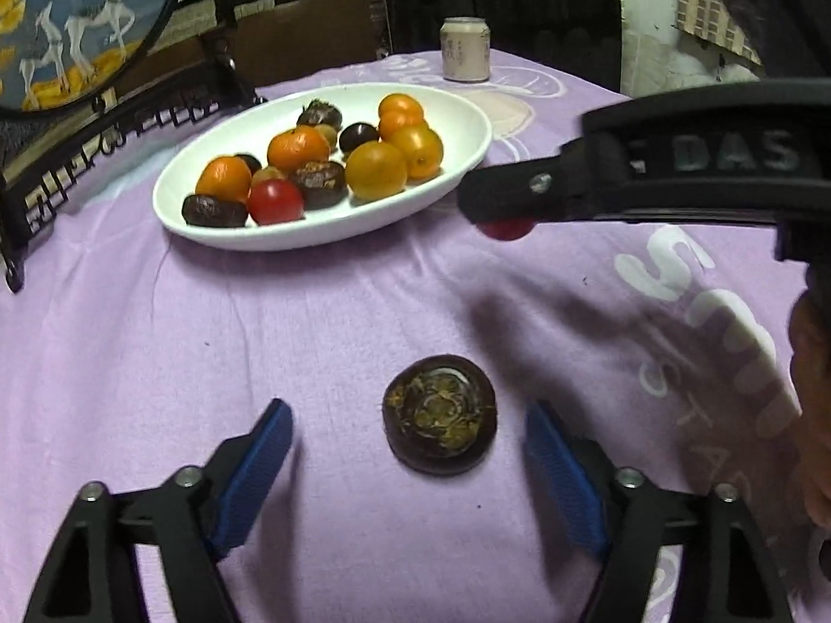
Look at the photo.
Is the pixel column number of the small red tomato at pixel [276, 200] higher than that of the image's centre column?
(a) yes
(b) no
b
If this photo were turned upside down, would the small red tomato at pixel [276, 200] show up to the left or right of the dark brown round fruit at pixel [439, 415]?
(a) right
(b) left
a
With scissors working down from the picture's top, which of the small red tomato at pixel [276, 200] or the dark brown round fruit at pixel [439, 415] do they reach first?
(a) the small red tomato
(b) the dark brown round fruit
a
